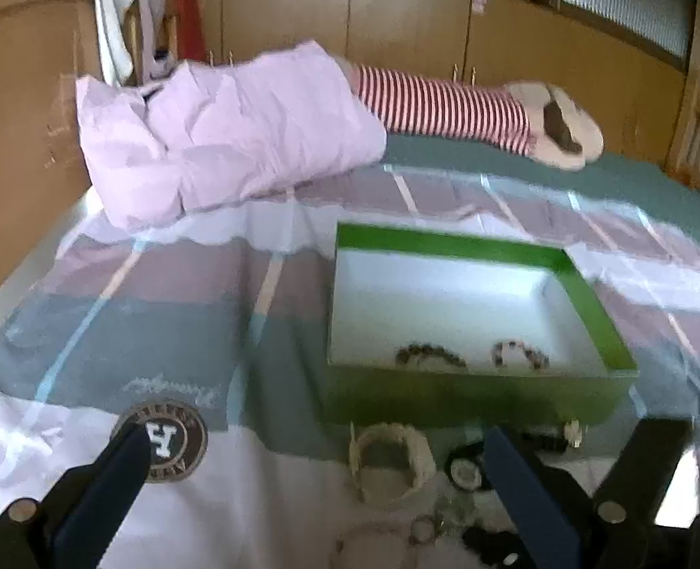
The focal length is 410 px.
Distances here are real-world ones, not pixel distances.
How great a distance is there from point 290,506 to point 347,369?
0.105 metres

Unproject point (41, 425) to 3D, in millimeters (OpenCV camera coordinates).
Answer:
(-261, 118, 261)

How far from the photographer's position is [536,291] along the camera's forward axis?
18.57 inches

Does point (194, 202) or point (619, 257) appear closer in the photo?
point (194, 202)

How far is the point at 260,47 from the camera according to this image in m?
1.087

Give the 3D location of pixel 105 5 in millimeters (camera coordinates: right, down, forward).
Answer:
(-400, -491, 487)

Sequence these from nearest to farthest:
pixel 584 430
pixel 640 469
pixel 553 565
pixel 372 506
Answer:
pixel 553 565, pixel 640 469, pixel 372 506, pixel 584 430

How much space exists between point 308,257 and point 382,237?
0.104 meters

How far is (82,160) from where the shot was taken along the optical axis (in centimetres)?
53.2

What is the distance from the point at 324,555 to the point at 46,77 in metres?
0.650

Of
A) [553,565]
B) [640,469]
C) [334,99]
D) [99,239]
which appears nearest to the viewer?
[553,565]

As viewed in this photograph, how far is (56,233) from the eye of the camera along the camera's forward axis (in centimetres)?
47.5

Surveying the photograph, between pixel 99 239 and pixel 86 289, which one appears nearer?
pixel 86 289

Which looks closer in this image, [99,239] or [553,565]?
[553,565]

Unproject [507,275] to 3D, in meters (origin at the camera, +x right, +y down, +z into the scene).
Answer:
(0.189, -0.012, 0.466)

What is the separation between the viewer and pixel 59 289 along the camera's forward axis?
0.407m

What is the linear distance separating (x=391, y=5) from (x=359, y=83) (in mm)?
352

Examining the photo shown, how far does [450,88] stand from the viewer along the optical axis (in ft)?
3.397

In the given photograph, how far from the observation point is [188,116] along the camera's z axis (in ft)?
1.901

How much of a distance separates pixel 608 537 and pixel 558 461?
0.940ft

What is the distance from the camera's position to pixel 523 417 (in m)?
0.310

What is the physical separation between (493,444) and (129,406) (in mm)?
302

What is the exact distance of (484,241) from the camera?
44.6 centimetres
